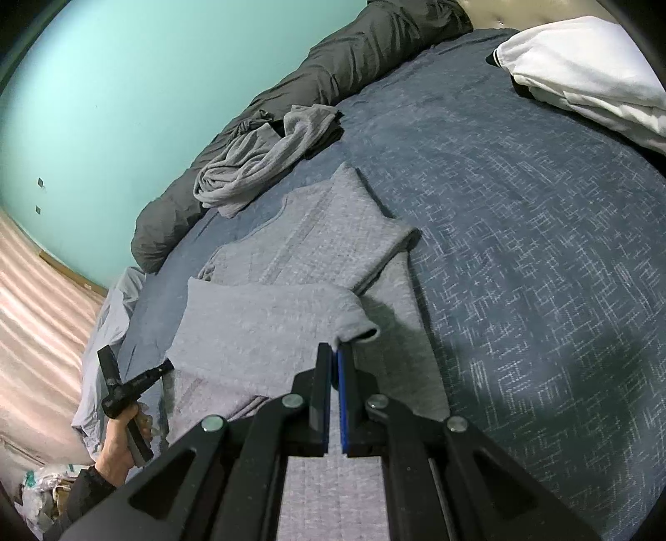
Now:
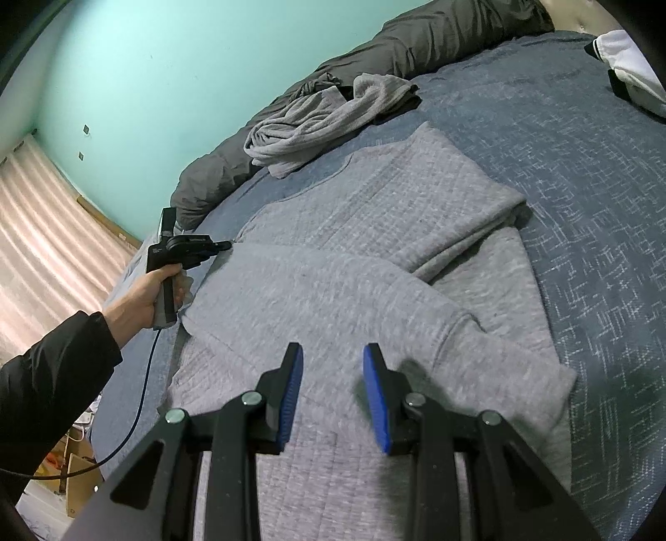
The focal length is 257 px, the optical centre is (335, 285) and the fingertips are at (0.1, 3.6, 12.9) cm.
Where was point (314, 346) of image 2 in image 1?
[292, 354]
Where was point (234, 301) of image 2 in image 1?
[214, 335]
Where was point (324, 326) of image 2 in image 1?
[294, 339]
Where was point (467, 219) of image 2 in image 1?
[370, 252]
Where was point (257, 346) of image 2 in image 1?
[248, 367]
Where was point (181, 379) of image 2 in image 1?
[181, 408]
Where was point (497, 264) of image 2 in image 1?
[388, 283]
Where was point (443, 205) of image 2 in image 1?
[353, 242]
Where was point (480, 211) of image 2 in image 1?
[379, 246]
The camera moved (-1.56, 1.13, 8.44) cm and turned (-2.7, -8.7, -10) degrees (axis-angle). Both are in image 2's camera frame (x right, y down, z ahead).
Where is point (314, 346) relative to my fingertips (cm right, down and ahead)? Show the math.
In image 1: (292, 354)
Lens distortion: too large to triangulate
Estimated depth: about 18.1 cm
Right of the camera: about -1.6 cm
Down from the camera: about 4.4 cm
Offset = (right, down, depth) - fingertips = (-1.6, 4.4, 18.1) - (0.1, 3.6, 12.9) = (-1.7, 0.8, 5.2) cm
Is that point where the fingertips would close? no
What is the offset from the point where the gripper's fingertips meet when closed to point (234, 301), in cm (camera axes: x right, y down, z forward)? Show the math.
In image 1: (214, 335)
Lens distortion: too large to triangulate
Estimated depth: about 29.6 cm
Right of the camera: about -12.3 cm
Down from the camera: about 2.0 cm
Offset = (right, down, depth) - fingertips = (-12.3, 2.0, 29.6) - (0.1, 3.6, 12.9) = (-12.4, -1.6, 16.7) cm
Is that point where the fingertips would close? no
